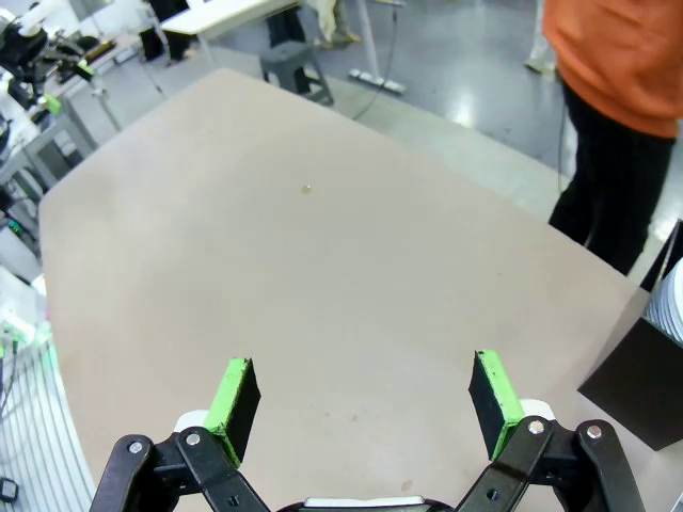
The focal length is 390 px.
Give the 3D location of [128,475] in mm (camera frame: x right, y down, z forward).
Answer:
(-51, 50, 74)

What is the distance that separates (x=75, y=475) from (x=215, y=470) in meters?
0.67

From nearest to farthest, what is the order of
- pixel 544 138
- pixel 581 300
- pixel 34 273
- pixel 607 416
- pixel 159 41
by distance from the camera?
1. pixel 607 416
2. pixel 581 300
3. pixel 544 138
4. pixel 34 273
5. pixel 159 41

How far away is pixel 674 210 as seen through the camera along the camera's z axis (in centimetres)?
134.0

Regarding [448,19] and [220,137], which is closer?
[220,137]

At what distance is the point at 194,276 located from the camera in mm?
487

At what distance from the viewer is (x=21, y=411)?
57.7 centimetres

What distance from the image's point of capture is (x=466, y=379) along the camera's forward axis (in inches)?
13.25

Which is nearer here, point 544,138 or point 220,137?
point 220,137

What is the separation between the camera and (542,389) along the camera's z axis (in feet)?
1.02

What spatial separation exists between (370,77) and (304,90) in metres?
0.48

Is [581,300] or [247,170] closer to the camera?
[581,300]

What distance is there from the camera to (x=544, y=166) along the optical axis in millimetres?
1704

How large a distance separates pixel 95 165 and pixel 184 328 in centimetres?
59.9

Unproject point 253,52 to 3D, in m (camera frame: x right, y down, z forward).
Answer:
(-0.827, -1.998, 3.234)

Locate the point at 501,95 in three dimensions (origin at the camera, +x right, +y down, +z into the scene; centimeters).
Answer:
(100.0, -106.2, 214.3)

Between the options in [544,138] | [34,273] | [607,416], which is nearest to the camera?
[607,416]

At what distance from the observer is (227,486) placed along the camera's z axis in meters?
0.07

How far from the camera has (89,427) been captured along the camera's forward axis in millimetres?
385

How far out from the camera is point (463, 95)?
2.21 metres

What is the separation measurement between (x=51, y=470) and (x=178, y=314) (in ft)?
1.49

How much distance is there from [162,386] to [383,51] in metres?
3.07

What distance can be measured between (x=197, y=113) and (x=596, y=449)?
0.89 metres
